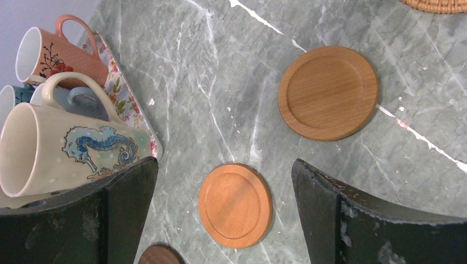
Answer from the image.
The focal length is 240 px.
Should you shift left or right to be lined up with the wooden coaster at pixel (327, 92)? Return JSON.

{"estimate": "right"}

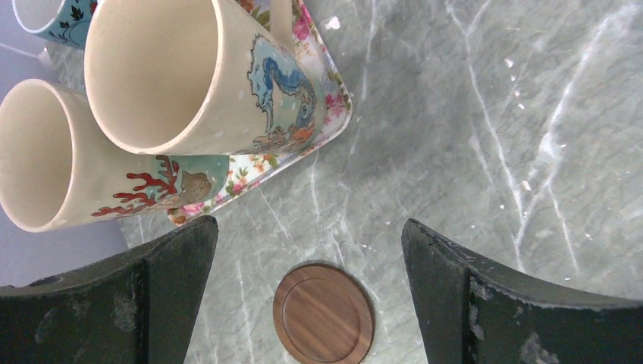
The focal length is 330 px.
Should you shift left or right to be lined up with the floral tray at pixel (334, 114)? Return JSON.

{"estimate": "right"}

